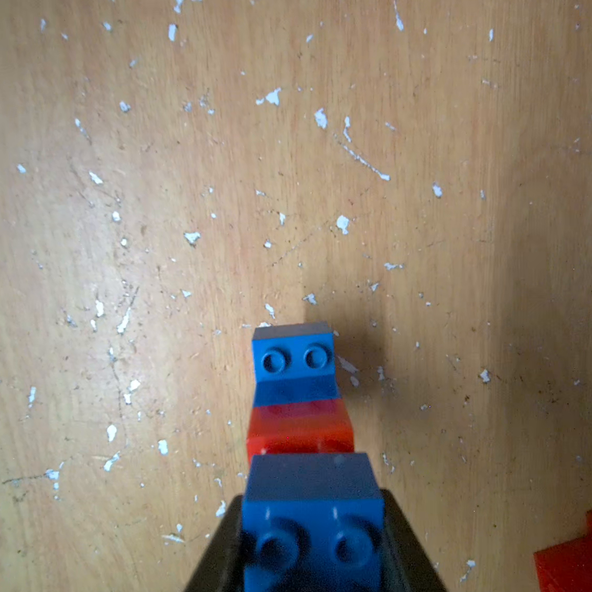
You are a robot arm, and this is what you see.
You point straight at the blue brick seen at 313,505 after moving 2 mm to the right and 21 mm up.
